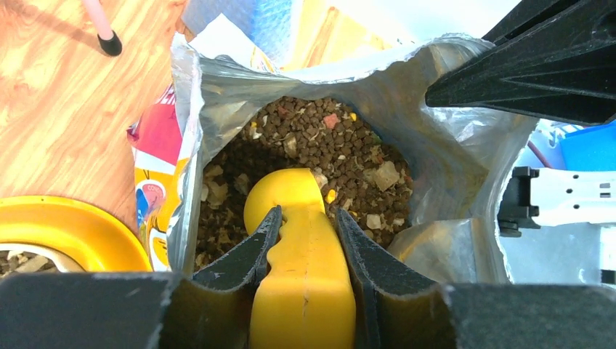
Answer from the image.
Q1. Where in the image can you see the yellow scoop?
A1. (301, 269)

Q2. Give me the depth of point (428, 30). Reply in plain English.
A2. 58.5 centimetres, roughly.

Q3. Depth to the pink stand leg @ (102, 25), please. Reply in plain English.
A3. The pink stand leg @ (102, 25) sits about 30.9 centimetres away.

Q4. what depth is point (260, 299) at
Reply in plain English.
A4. I'd say 6.9 centimetres.

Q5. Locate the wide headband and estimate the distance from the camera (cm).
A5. I'd need a view that shows the wide headband, and this one doesn't.

